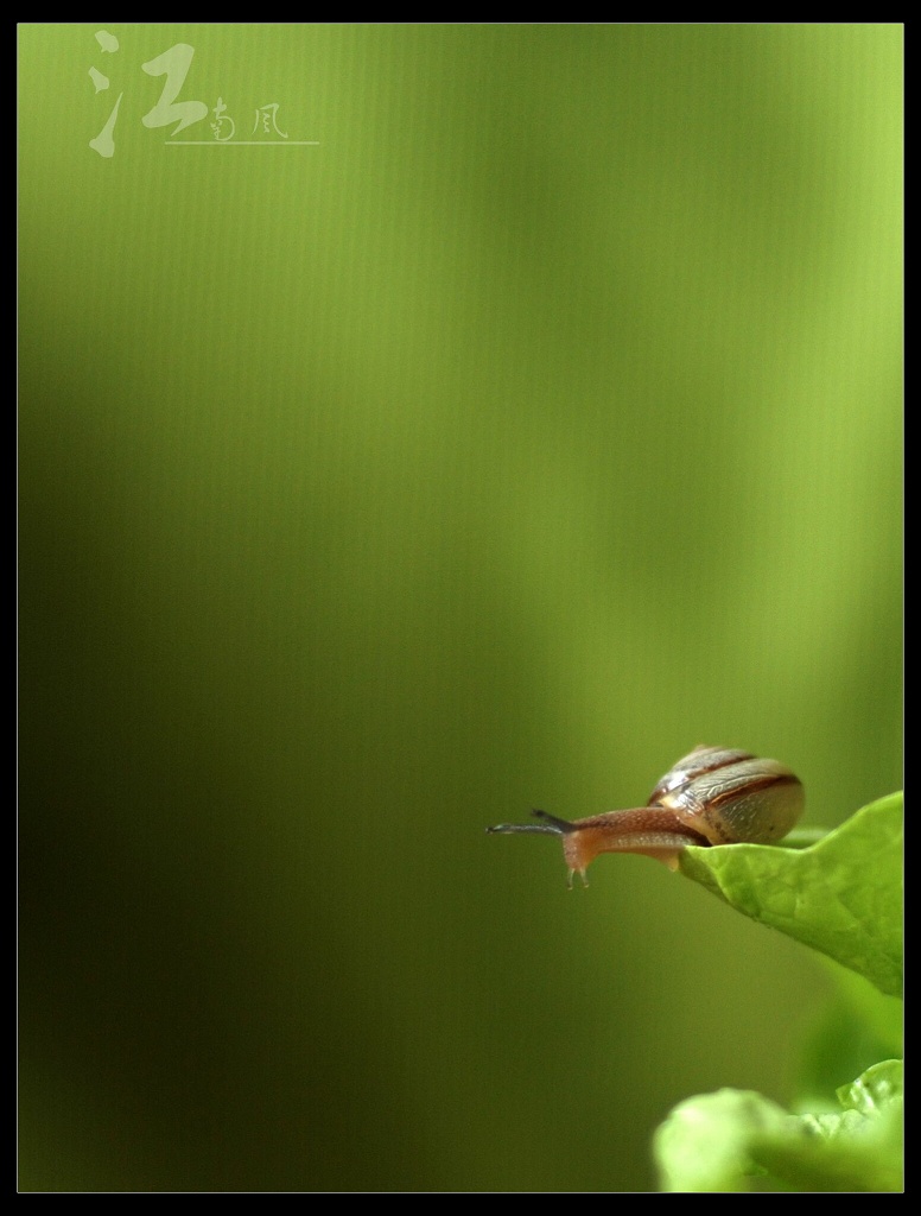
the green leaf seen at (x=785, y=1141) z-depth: 13 cm
